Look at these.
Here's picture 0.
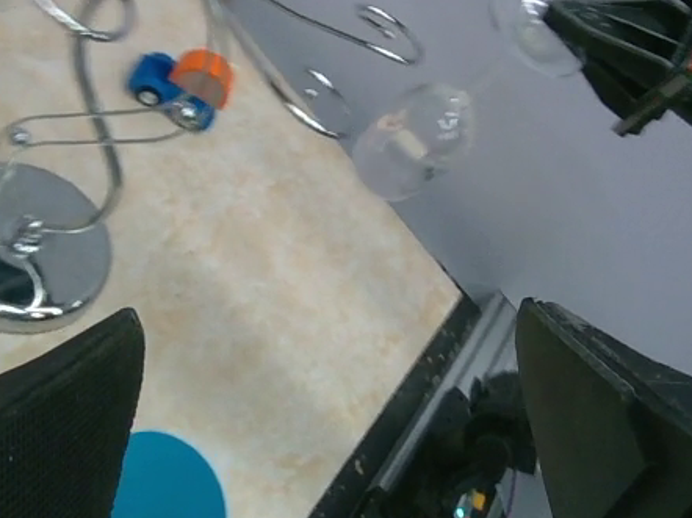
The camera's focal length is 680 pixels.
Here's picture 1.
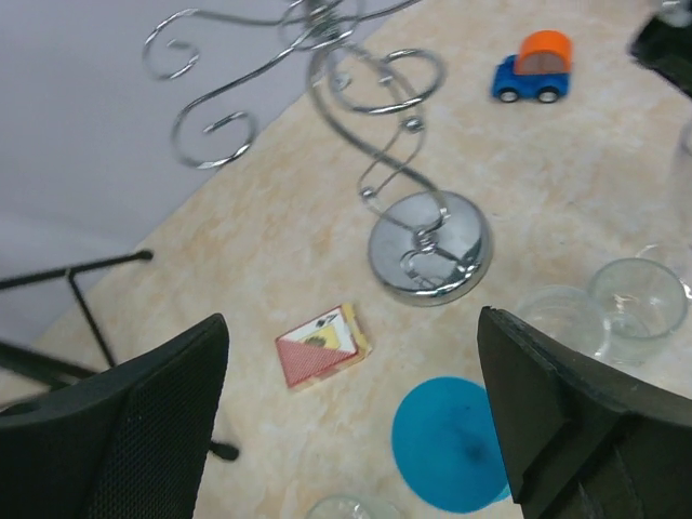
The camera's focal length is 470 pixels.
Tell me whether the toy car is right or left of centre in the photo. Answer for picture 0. Left.
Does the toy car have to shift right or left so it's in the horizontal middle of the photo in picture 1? Left.
